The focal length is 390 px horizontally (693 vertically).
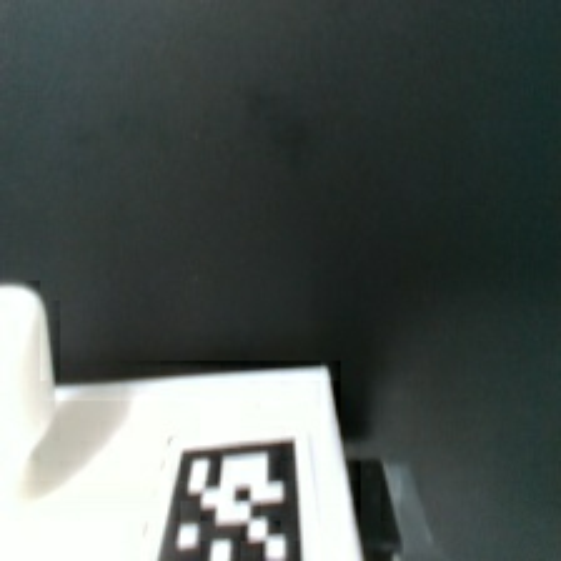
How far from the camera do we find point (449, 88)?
93mm

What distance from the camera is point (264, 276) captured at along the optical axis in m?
0.10

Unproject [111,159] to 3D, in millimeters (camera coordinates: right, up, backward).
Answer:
(-41, 16, -95)

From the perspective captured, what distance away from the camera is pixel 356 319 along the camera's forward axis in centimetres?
10.2

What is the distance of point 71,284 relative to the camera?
0.10 m

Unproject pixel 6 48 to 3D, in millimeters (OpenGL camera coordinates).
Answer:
(-64, 29, -90)

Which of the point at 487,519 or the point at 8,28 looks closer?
the point at 8,28

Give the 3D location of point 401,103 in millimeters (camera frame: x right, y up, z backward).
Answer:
(28, 23, -94)

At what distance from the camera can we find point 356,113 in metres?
0.09

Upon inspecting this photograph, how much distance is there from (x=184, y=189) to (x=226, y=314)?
21 millimetres

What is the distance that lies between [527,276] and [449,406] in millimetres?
27

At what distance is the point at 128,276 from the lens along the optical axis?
9.9cm

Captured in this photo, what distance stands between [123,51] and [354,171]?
0.06 meters

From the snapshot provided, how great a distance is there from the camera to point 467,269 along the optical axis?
10.0 centimetres

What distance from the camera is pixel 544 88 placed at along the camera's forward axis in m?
0.09

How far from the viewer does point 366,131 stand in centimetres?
9.5

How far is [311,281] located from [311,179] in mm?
15

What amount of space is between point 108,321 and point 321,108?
0.201 ft
